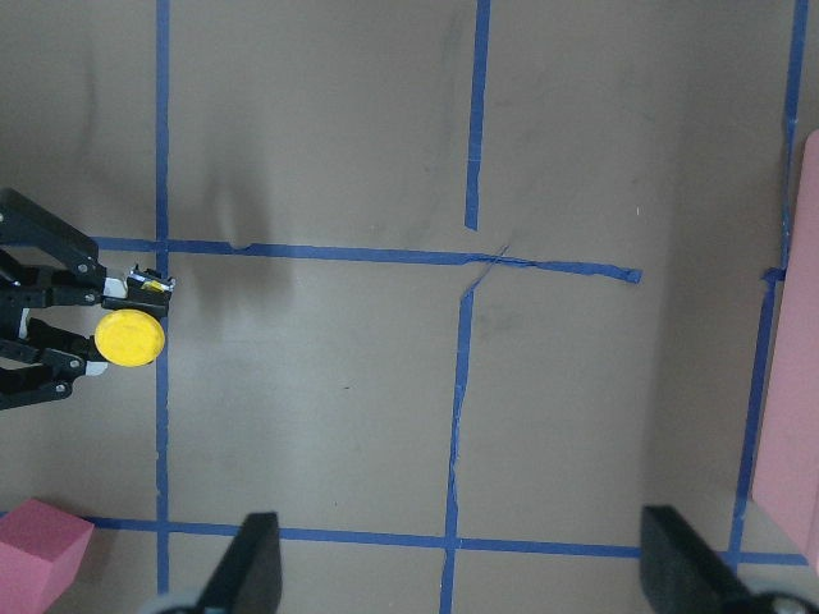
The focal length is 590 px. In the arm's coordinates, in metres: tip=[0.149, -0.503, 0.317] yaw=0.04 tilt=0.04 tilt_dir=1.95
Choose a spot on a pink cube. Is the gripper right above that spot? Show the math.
Pink cube: at (44, 540)
Where the gripper would land: (436, 354)
Offset right in the picture ≈ -0.311 m
Offset up in the picture ≈ -0.137 m
Picture right, in the arm's axes = (cos(yaw), sin(yaw)) = (cos(0.04), sin(0.04)) = (0.999, 0.040)
Picture up, in the arm's axes = (-sin(yaw), cos(yaw)) = (-0.040, 0.999)
Move = offset right * picture right + offset up * picture up = -0.311 * (0.999, 0.040) + (-0.137) * (-0.040, 0.999) = (-0.305, -0.149) m
Goal = tip + move = (0.149, -0.503) + (-0.305, -0.149) = (-0.156, -0.652) m
Distance to move = sqrt((-0.305)^2 + (-0.149)^2) = 0.339 m
Lined up (within 0.02 m)? 0.339 >= 0.02, so no
